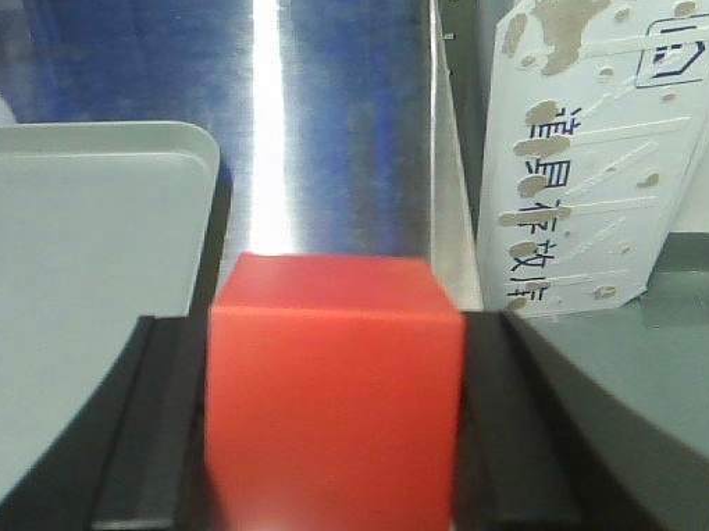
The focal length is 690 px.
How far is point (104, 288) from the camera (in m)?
0.332
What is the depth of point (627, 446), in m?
0.076
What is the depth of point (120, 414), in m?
0.086
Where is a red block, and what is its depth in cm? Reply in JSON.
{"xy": [335, 349], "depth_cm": 8.7}
